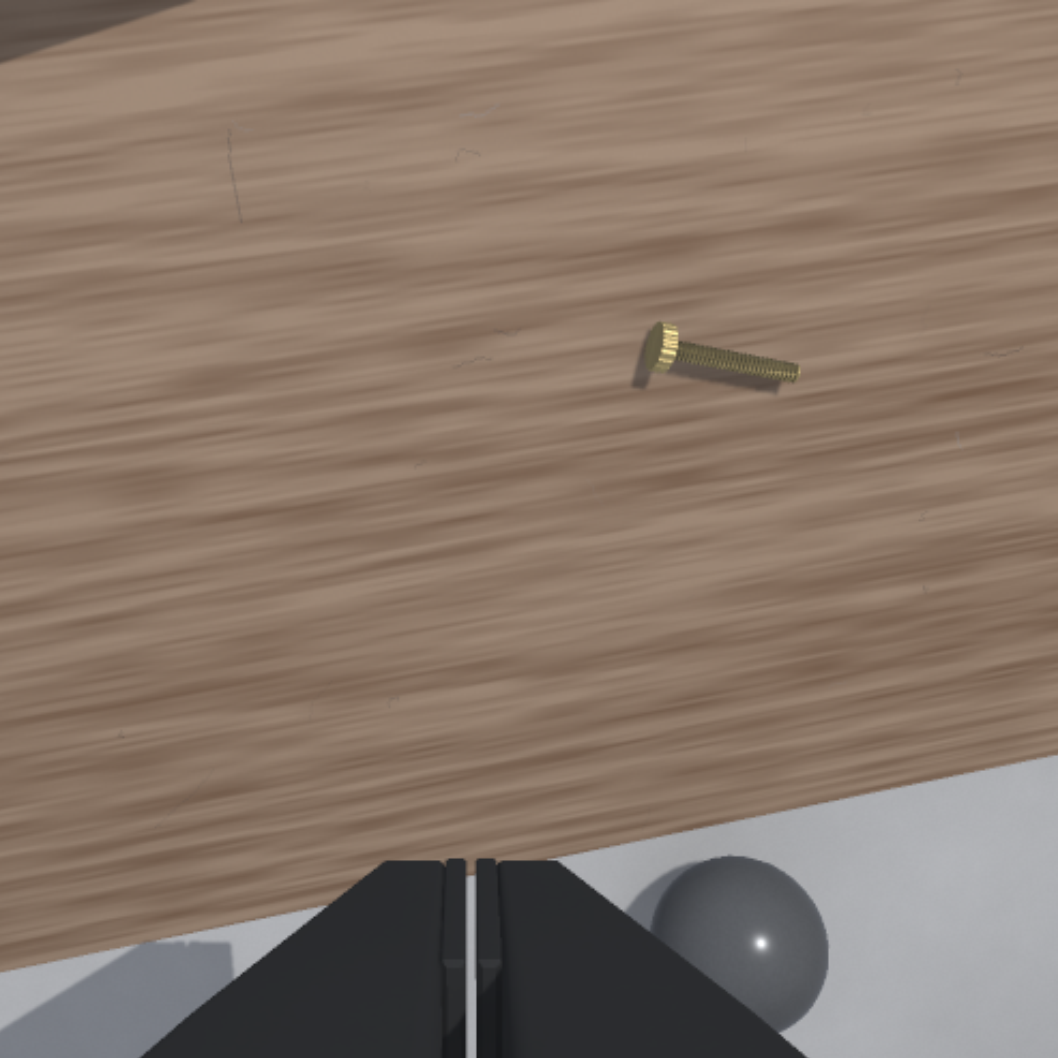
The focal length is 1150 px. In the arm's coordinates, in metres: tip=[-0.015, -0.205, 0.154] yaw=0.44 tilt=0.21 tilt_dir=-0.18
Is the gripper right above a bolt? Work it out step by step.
Bolt: pixel (672, 348)
Where the gripper would land: (366, 541)
Error right in the image ≈ 0.058 m
Error up in the image ≈ 0.039 m
Image right, in the arm's axes = (cos(yaw), sin(yaw)) = (cos(0.44), sin(0.44)) = (0.905, 0.426)
Image up, in the arm's axes = (-sin(yaw), cos(yaw)) = (-0.426, 0.905)
Move = error right × image right + error up × image up = 0.058 × (0.905, 0.426) + 0.039 × (-0.426, 0.905) = (0.036, 0.060) m
New position = tip + move = (-0.015, -0.205) + (0.036, 0.060) = (0.021, -0.145) m
Distance to move = √(0.036² + 0.060²) = 0.070 m
Lined up (within 0.02 m)? 0.070 ≥ 0.02, so no
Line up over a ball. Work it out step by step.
Ball: pixel (747, 934)
Where the gripper would land: (366, 541)
Error right in the image ≈ 0.075 m
Error up in the image ≈ -0.082 m
Image right, in the arm's axes = (cos(yaw), sin(yaw)) = (cos(0.44), sin(0.44)) = (0.905, 0.426)
Image up, in the arm's axes = (-sin(yaw), cos(yaw)) = (-0.426, 0.905)
Move = error right × image right + error up × image up = 0.075 × (0.905, 0.426) + (-0.082) × (-0.426, 0.905) = (0.103, -0.042) m
New position = tip + move = (-0.015, -0.205) + (0.103, -0.042) = (0.088, -0.247) m
Distance to move = √(0.103² + (-0.042)²) = 0.111 m
Lined up already (within 0.02 m)? 0.111 ≥ 0.02, so no
